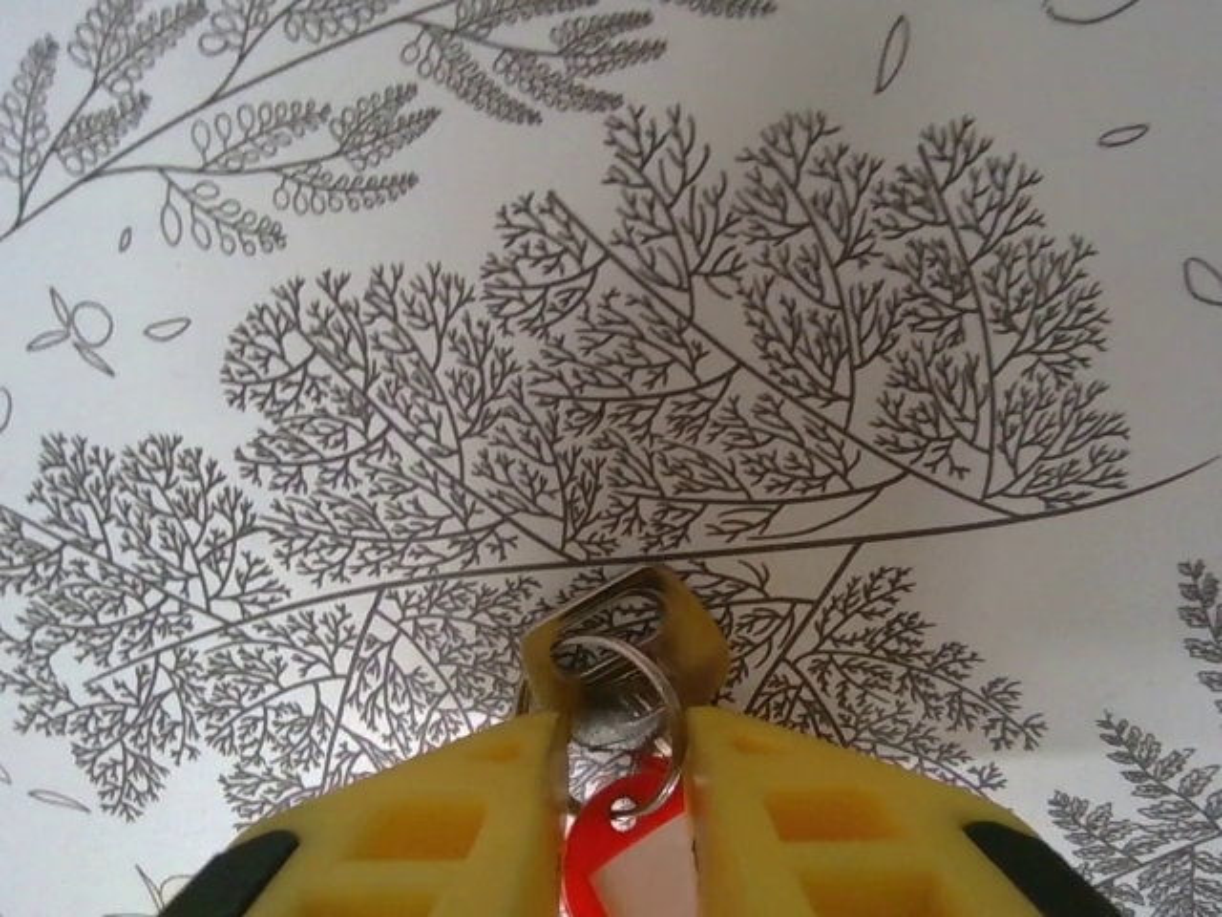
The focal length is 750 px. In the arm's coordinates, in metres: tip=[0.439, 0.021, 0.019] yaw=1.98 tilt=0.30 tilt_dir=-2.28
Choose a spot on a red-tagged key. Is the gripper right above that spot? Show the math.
Red-tagged key: pixel (608, 711)
Spot straight below the gripper: (631, 718)
Gap right in the image ≈ -0.003 m
Gap up in the image ≈ 0.000 m
Image right, in the arm's axes = (cos(yaw), sin(yaw)) = (cos(1.98), sin(1.98)) = (-0.398, 0.917)
Image up, in the arm's axes = (-sin(yaw), cos(yaw)) = (-0.917, -0.398)
Move = gap right × image right + gap up × image up = -0.003 × (-0.398, 0.917) + 0.000 × (-0.917, -0.398) = (0.001, -0.003) m
New position = tip + move = (0.439, 0.021) + (0.001, -0.003) = (0.440, 0.018) m
Length of the move = √(0.001² + (-0.003)²) = 0.003 m
Lined up (within 0.02 m)? 0.003 < 0.02, so yes
